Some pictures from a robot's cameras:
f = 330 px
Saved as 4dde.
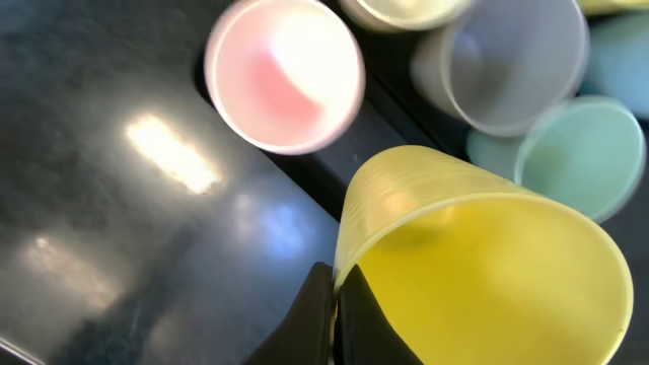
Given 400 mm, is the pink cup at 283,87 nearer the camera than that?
yes
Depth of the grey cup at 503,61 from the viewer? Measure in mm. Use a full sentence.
The distance from the camera to the grey cup at 503,61 is 216 mm.
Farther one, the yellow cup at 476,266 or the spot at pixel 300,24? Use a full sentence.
Of the yellow cup at 476,266 and the spot at pixel 300,24, the one sitting further away is the spot at pixel 300,24.
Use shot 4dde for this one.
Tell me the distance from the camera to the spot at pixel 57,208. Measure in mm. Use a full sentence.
Looking through the camera, the spot at pixel 57,208 is about 250 mm away.
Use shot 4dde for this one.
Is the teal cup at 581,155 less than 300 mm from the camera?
yes
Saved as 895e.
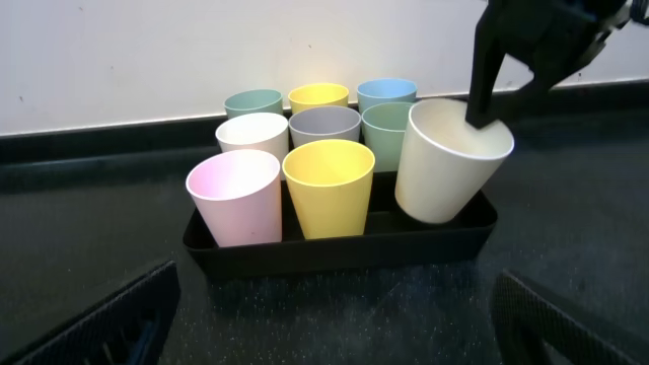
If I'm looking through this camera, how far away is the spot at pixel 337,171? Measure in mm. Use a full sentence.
From the lens, the spot at pixel 337,171 is about 299 mm away.
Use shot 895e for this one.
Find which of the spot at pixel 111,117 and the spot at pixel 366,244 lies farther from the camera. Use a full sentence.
As for the spot at pixel 111,117 and the spot at pixel 366,244, the farther away is the spot at pixel 111,117.
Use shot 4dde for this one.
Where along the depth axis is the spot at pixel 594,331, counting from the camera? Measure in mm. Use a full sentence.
The spot at pixel 594,331 lies at roughly 91 mm from the camera.
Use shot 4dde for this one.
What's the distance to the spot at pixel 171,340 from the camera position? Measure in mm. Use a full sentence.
The range from the camera to the spot at pixel 171,340 is 285 mm.
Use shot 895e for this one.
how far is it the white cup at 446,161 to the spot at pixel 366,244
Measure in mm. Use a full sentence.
The distance of the white cup at 446,161 from the spot at pixel 366,244 is about 86 mm.
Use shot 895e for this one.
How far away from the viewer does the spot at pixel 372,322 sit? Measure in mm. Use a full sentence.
By my estimate, the spot at pixel 372,322 is 242 mm from the camera.
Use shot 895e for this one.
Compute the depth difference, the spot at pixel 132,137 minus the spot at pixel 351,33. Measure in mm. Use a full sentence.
The depth gap between the spot at pixel 351,33 and the farther spot at pixel 132,137 is 79 mm.
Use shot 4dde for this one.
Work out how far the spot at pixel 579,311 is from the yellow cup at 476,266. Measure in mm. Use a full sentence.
The spot at pixel 579,311 and the yellow cup at 476,266 are 37 mm apart.
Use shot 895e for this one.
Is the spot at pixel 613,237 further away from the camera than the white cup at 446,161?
yes
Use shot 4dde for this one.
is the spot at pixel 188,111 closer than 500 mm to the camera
yes
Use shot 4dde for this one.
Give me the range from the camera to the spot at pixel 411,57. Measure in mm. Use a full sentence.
Seen from the camera, the spot at pixel 411,57 lies at a depth of 241 mm.
